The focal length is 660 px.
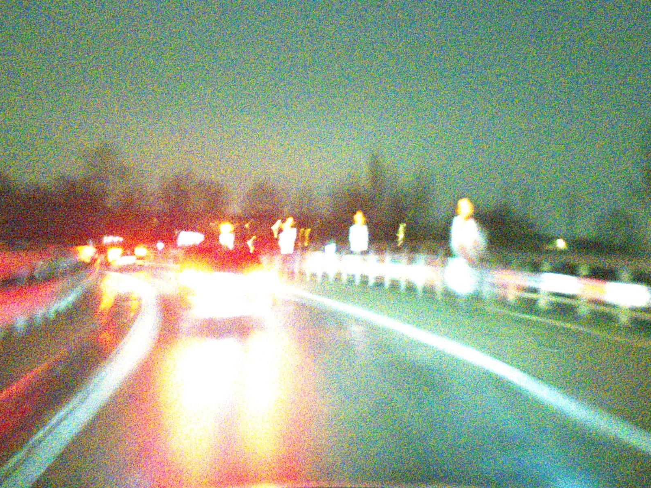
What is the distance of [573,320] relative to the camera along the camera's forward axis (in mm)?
12591

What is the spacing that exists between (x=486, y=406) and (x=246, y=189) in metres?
27.0

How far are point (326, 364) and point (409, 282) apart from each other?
11.7 m

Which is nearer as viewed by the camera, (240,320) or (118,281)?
(240,320)

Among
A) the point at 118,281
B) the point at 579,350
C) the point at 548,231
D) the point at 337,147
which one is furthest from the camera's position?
the point at 118,281

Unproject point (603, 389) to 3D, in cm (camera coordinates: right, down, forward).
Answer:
(310, 155, 731)

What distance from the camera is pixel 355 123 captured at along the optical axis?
25019 mm

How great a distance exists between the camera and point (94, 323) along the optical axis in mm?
12927

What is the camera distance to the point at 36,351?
9.18 meters

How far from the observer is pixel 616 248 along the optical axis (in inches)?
403

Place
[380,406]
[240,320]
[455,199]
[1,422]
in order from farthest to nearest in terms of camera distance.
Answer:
[455,199], [240,320], [380,406], [1,422]

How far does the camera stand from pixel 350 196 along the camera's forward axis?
2533 cm

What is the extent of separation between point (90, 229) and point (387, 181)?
3706cm

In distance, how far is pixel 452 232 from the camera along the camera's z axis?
17.9 meters

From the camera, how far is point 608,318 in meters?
11.3

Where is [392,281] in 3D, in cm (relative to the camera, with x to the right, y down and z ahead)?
(224, 120, 2196)

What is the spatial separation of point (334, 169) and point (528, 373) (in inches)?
701

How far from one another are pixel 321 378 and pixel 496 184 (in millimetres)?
11180

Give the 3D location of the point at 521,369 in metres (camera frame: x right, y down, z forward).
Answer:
(2.50, 1.53, 8.33)

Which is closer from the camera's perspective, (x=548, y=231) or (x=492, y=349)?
(x=492, y=349)

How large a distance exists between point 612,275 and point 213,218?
124 ft

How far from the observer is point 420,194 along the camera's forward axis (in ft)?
59.1

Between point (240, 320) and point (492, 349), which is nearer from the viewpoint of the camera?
point (492, 349)
